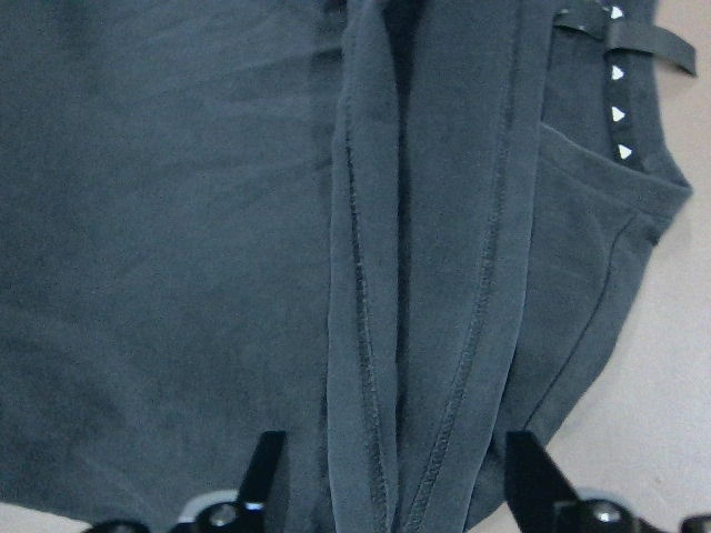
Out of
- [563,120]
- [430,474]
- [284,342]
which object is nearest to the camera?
[430,474]

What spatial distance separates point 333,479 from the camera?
0.23 meters

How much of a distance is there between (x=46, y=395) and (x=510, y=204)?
252mm

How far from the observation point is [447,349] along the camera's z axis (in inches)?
9.61

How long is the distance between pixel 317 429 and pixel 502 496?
9.1 centimetres

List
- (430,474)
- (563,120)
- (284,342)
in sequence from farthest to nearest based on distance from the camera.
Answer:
(563,120), (284,342), (430,474)

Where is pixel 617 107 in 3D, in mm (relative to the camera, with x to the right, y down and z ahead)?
(144, -88, 285)

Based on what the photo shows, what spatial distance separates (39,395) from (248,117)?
181mm

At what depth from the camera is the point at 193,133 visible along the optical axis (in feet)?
0.94

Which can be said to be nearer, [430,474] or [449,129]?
[430,474]

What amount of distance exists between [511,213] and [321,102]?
121mm

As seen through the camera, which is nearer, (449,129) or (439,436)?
(439,436)

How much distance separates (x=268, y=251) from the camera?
0.870ft

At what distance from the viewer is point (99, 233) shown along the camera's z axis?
276 millimetres

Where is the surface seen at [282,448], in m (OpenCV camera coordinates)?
(-0.019, 0.047, 0.131)

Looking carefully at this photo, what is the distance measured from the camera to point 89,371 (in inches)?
10.07

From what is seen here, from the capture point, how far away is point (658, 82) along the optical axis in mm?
287

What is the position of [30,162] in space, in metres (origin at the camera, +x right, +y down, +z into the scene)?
(-0.180, -0.056, 0.282)

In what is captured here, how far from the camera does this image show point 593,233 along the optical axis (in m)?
0.26

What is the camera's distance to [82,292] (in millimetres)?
268

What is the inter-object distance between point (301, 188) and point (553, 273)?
5.39 inches

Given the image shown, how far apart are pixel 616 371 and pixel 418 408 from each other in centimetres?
9.7
